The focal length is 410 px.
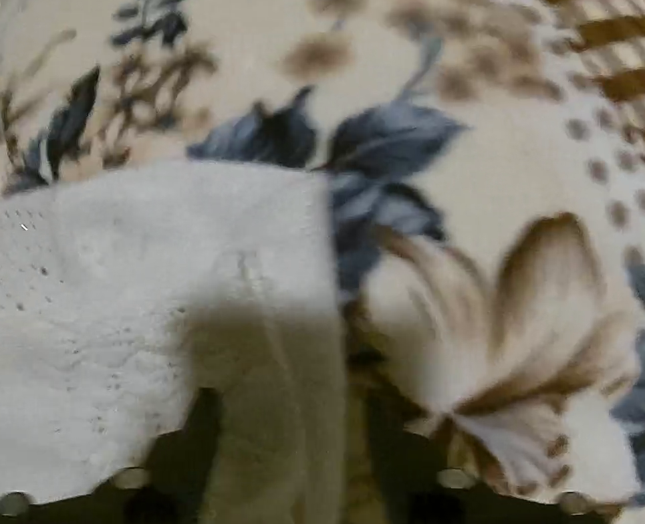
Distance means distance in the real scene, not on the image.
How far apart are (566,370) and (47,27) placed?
343mm

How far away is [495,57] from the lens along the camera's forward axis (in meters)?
0.150

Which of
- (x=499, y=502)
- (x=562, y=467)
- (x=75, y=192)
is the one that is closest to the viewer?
(x=499, y=502)

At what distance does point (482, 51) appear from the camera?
0.151m

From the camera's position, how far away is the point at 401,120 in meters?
0.152

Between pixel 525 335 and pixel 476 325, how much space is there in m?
0.020

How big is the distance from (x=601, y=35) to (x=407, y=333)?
0.178 metres

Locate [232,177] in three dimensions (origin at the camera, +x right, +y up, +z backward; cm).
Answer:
(-3.4, 3.3, -15.5)

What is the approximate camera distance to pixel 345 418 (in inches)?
5.08

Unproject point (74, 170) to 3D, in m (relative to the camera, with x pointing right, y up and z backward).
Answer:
(-0.121, 0.048, -0.173)

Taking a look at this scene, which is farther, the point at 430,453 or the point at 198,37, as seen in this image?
the point at 198,37

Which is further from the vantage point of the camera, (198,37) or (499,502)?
(198,37)

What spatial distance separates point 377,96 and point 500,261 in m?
0.079

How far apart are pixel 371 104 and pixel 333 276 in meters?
0.070

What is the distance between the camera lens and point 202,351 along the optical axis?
0.141 metres

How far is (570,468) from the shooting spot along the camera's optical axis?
123mm

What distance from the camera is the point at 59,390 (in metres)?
0.145

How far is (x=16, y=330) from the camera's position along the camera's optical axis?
15.1cm

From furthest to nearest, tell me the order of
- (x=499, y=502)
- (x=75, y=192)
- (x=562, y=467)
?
(x=75, y=192) → (x=562, y=467) → (x=499, y=502)

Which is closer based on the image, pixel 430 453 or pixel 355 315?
pixel 430 453

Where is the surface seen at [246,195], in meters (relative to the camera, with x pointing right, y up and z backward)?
(-0.029, 0.025, -0.153)

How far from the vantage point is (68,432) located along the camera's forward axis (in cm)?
14.1

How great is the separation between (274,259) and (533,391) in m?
0.107
